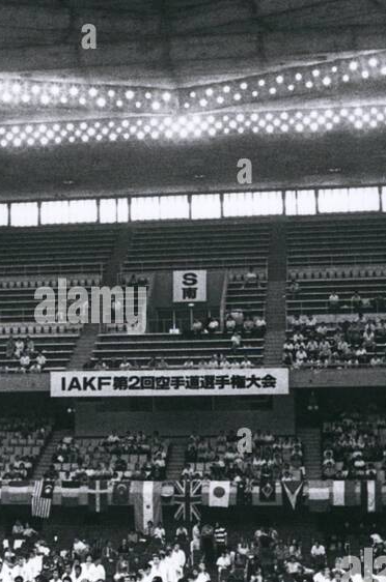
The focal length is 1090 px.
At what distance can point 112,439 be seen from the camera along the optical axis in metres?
29.4

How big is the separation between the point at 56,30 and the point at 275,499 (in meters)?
13.6

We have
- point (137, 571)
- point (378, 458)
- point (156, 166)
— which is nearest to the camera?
point (137, 571)

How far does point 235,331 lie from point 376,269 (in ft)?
17.4

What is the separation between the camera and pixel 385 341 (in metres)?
29.8

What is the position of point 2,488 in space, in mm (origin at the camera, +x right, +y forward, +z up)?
(-4793, 27080, -4986)

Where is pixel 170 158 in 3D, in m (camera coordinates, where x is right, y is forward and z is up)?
(-0.70, 33.66, 4.01)

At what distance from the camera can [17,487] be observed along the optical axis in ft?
88.8

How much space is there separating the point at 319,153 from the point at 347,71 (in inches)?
147

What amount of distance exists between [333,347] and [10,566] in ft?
38.0

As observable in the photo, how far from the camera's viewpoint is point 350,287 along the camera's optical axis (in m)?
32.4

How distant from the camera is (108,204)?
1401 inches

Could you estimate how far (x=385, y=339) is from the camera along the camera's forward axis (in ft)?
97.8

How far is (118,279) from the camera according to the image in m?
32.7

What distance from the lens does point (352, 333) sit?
3000 centimetres

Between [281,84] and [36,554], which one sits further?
[281,84]

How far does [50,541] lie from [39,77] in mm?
13041

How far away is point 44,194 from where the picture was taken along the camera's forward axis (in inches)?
1407

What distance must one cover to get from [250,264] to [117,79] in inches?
267

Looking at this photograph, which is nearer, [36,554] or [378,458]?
[36,554]

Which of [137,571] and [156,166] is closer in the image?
[137,571]

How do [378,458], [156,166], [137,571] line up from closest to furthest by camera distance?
1. [137,571]
2. [378,458]
3. [156,166]

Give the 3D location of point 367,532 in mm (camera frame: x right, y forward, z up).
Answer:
(4332, 27423, -6037)
